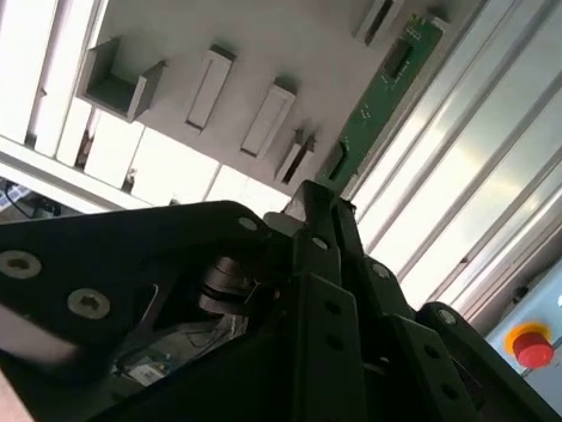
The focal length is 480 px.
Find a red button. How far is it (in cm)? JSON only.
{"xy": [535, 352], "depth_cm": 37.6}
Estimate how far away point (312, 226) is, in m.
0.133
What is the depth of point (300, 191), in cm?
16.1
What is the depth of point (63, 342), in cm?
6.7
